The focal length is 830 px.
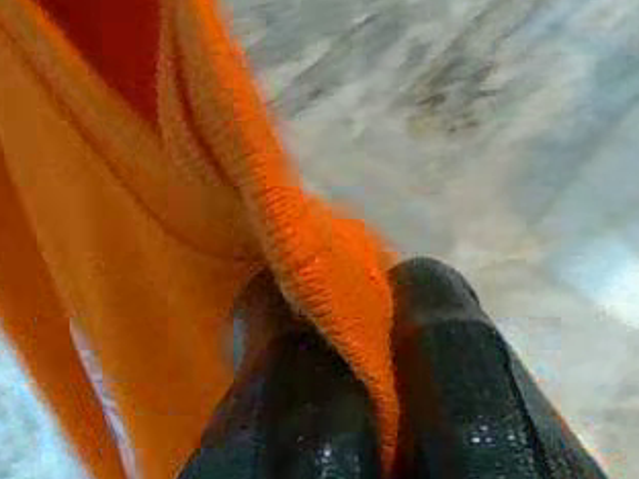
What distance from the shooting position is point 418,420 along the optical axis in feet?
0.20

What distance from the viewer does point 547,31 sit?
126.0 centimetres

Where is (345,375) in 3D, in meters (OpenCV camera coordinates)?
(0.002, 0.010, 0.063)

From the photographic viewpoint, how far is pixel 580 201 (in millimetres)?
1025

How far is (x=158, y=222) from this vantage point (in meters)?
0.10

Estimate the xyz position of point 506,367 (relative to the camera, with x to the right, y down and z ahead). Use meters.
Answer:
(0.015, 0.010, 0.067)

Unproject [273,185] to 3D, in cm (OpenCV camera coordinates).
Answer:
(-0.4, -0.4, 6.8)

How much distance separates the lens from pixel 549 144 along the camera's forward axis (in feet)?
3.62

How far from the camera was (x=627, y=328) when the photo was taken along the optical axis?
0.90 meters

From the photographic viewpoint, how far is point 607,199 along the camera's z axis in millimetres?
1020

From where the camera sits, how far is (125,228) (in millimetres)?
108

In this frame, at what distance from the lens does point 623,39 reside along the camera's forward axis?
121.3cm

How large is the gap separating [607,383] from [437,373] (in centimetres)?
86.4
